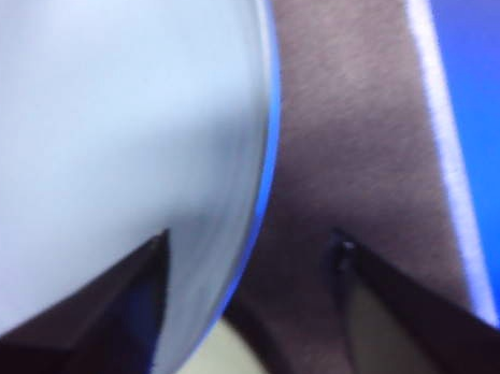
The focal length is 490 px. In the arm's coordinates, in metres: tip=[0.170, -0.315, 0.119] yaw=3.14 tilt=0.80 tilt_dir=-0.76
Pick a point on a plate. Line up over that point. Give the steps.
Plate: at (89, 90)
Spot straight below the gripper: (409, 246)
Error right in the image ~ -0.096 m
Error up in the image ~ 0.066 m
Image right, in the arm's axes = (cos(yaw), sin(yaw)) = (cos(3.14), sin(3.14)) = (-1.000, 0.002)
Image up, in the arm's axes = (-sin(yaw), cos(yaw)) = (-0.002, -1.000)
Move = error right * image right + error up * image up = -0.096 * (-1.000, 0.002) + 0.066 * (-0.002, -1.000) = (0.096, -0.066) m
Goal = tip + move = (0.170, -0.315) + (0.096, -0.066) = (0.266, -0.381) m
Distance to move = sqrt(0.096**2 + (-0.066)**2) = 0.116 m
Already lined up (within 0.02 m)? 0.116 >= 0.02, so no
